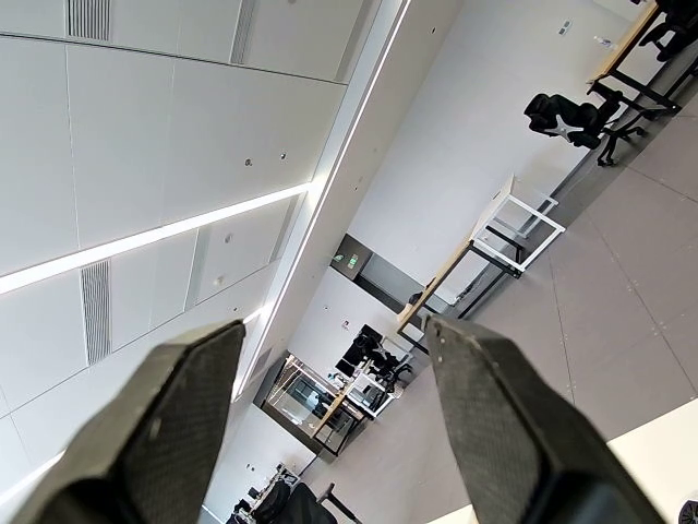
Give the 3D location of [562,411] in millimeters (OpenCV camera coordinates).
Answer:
(39, 21, 59)

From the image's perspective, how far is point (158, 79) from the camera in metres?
1.598

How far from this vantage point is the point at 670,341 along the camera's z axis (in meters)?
1.284

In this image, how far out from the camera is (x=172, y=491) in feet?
0.216

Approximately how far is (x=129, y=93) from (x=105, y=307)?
4.131 ft

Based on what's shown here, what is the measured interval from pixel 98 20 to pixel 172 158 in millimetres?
702

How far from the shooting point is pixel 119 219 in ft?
6.039

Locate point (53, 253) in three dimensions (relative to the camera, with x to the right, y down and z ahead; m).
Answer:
(-1.438, -0.192, 1.647)

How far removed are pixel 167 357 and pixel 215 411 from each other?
0.019m

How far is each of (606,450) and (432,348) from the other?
0.047 metres

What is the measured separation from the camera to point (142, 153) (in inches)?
68.29

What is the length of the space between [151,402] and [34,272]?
6.984 ft

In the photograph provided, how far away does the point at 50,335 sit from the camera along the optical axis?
1.878 m

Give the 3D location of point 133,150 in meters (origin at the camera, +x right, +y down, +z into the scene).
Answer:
(-1.063, -0.723, 1.689)

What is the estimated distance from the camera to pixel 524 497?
56 millimetres

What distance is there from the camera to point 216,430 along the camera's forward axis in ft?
0.269

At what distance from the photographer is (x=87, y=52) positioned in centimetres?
130.5

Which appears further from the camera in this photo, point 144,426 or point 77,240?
point 77,240

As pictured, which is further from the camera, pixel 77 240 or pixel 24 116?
pixel 77 240

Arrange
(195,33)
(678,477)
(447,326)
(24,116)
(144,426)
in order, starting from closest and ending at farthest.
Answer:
1. (144,426)
2. (447,326)
3. (678,477)
4. (24,116)
5. (195,33)

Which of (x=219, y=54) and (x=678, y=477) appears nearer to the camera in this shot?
(x=678, y=477)

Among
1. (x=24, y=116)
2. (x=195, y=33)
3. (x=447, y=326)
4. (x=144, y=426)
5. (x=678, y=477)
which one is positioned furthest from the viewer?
(x=195, y=33)

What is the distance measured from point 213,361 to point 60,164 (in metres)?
1.920
